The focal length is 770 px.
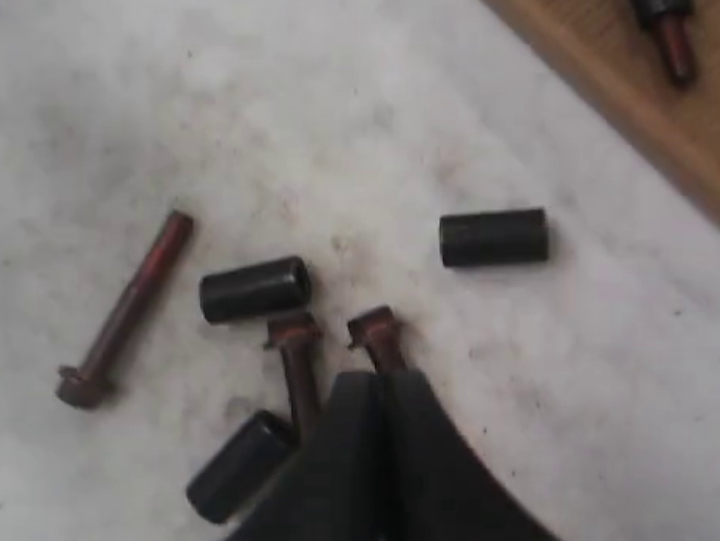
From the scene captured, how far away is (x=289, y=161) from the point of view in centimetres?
26.9

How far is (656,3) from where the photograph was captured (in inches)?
9.21

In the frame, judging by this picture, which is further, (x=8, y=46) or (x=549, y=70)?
(x=8, y=46)

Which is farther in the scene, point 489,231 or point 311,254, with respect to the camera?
point 311,254

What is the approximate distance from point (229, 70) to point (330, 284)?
89mm

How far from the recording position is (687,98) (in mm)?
241

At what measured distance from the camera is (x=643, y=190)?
0.241 m

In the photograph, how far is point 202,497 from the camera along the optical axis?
9.57 inches

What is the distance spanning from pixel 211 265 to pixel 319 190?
46mm

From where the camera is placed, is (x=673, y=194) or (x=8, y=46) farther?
(x=8, y=46)

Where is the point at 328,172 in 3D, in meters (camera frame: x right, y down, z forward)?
(-0.011, -0.034, 0.265)

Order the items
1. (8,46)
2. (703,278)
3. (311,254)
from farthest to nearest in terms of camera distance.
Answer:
(8,46) → (311,254) → (703,278)

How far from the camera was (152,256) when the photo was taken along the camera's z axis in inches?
10.51

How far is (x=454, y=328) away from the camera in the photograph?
0.248m

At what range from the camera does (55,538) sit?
0.268 m

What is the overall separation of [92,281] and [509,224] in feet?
0.487

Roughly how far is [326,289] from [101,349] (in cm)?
7.7

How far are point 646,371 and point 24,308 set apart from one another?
21.3 cm

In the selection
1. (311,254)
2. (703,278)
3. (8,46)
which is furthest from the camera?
(8,46)

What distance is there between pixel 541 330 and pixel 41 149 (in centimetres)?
19.3

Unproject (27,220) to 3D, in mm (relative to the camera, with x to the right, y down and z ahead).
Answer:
(-122, -19, 288)

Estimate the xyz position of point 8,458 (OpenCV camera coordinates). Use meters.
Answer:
(-0.120, 0.064, 0.276)

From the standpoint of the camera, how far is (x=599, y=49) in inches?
9.80
